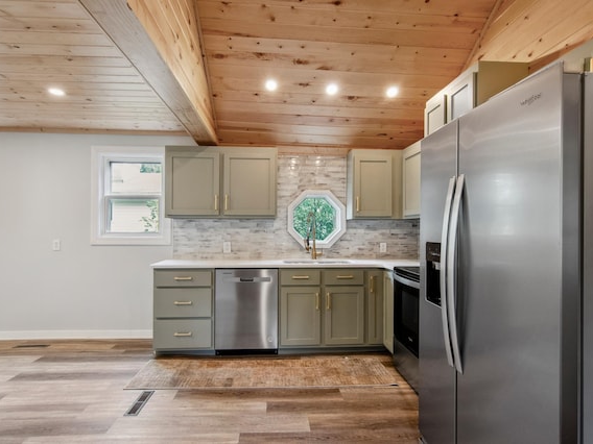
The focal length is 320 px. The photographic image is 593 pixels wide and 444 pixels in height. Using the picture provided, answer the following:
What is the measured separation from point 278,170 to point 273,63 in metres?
1.21

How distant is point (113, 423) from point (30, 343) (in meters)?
2.13

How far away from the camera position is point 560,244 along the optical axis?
3.13 feet

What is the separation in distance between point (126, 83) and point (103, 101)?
484 mm

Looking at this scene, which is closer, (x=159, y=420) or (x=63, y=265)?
(x=159, y=420)

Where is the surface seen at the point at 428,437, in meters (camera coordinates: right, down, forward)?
(0.68, 1.12, 1.68)

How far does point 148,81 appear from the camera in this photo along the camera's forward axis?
1995mm

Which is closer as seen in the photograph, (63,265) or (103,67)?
(103,67)

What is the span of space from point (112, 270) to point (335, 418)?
9.41ft

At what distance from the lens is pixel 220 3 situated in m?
2.45

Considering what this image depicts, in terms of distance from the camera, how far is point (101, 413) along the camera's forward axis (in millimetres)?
2121

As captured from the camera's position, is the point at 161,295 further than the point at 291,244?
No

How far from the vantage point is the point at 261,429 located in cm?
198

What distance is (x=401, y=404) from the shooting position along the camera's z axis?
228 cm

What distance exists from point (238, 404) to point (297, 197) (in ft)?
7.35

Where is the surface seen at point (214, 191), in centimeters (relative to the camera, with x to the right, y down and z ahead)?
(-86, -32, 334)

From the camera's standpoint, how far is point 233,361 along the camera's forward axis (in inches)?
117

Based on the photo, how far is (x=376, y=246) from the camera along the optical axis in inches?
151

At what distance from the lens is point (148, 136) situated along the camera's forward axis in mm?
3663

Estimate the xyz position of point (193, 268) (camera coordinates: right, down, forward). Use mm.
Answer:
(-983, 442, 3041)

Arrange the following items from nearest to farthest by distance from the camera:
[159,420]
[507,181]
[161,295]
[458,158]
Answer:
[507,181]
[458,158]
[159,420]
[161,295]

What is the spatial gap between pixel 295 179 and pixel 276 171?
44 cm

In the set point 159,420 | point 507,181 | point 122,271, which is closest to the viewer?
point 507,181
